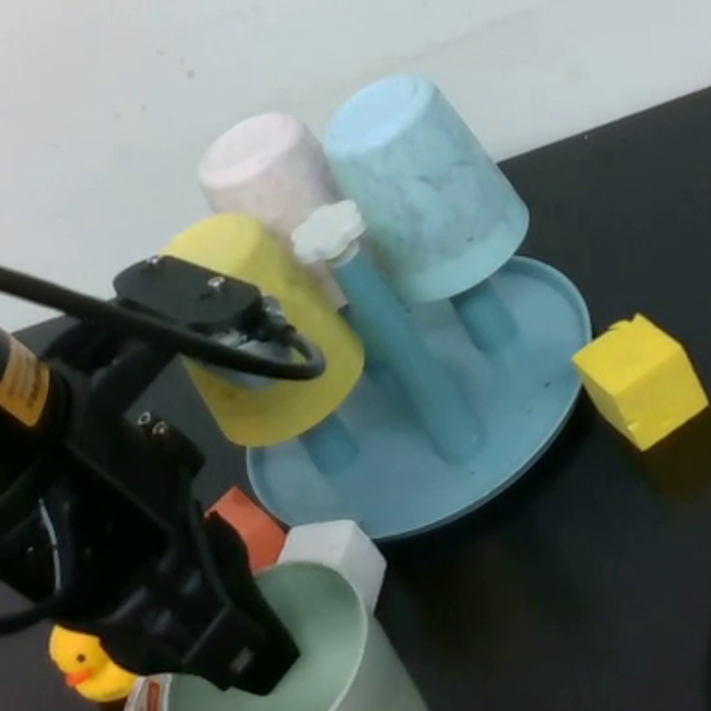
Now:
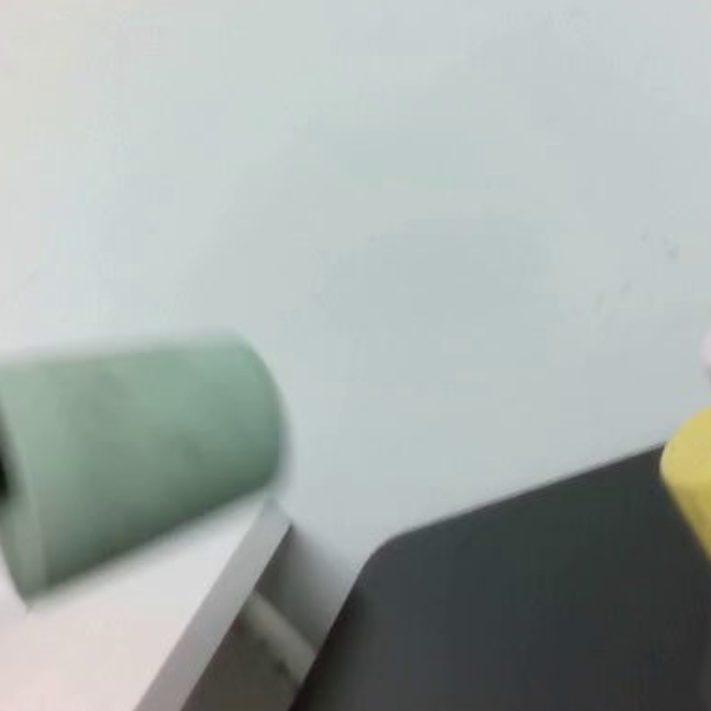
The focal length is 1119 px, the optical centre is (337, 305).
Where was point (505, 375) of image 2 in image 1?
[16, 198]
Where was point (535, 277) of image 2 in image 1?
[47, 90]
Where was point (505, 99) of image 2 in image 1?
out of view
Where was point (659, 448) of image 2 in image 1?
hidden
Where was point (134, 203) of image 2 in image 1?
out of view
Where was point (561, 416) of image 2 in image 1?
[76, 245]
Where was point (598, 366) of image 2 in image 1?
[115, 192]
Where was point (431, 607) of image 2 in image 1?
out of view
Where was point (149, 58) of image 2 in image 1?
out of view
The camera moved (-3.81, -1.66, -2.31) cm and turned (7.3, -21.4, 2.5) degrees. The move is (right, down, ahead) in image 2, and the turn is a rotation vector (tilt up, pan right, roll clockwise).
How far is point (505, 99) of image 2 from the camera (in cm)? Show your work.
In image 1: out of view, so can't triangulate
Depth ≈ 55.4 cm
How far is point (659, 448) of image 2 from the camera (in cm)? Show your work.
In image 1: hidden, so can't triangulate
Depth ≈ 64.0 cm
